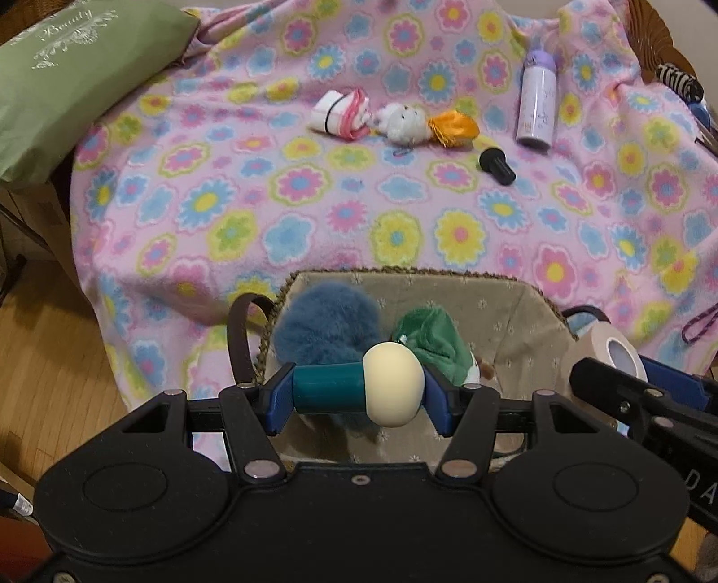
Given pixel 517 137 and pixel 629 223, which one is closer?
pixel 629 223

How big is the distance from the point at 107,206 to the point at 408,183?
0.38 metres

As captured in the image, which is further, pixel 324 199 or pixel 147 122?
pixel 147 122

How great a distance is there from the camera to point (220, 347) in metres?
0.29

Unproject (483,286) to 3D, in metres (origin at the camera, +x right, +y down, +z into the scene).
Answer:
(0.112, -0.005, 0.294)

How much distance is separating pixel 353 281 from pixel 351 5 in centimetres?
47.9

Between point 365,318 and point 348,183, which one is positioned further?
point 348,183

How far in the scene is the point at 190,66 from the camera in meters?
0.47

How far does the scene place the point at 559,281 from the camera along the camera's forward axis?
0.30 metres

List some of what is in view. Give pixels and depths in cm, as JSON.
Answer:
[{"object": "blue pompom", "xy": [325, 324], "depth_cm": 21.4}, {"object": "green plush", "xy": [430, 337], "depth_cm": 25.9}, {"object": "basket", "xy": [533, 314], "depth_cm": 27.7}, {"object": "mushroom toy", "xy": [359, 391], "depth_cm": 12.9}]

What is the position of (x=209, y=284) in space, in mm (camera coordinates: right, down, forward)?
(-140, -7, 286)

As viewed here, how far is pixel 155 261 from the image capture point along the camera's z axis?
286 mm

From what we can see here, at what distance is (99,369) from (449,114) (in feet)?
3.54

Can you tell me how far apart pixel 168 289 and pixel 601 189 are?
23.04 inches

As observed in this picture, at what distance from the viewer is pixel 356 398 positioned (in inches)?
5.06

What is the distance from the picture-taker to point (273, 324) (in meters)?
0.23

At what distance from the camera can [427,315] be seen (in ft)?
0.93

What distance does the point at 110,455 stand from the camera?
5.1 cm
